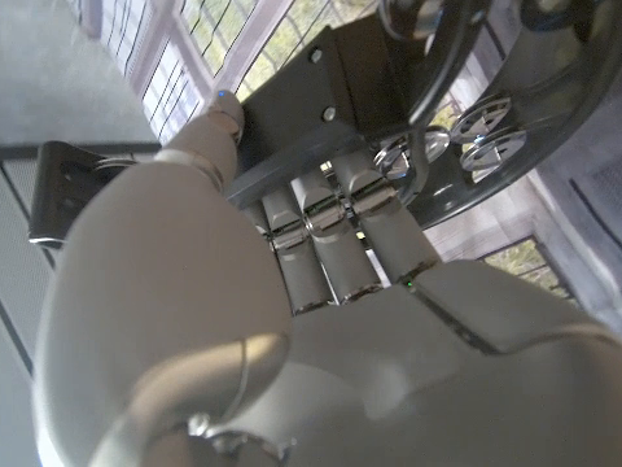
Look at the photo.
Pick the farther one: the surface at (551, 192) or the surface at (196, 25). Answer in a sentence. Between the surface at (551, 192) and the surface at (196, 25), the greater distance from the camera belongs to the surface at (196, 25).
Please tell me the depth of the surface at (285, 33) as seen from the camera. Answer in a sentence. The z-distance from the camera to the surface at (285, 33) is 0.53 m.
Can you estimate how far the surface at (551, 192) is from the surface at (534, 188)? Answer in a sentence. In the real scene, the surface at (534, 188) and the surface at (551, 192) are separated by 0.02 m, point to point.
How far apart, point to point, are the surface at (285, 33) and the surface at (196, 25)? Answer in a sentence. A straight line from the surface at (285, 33) to the surface at (196, 25) would be 0.26 m long.
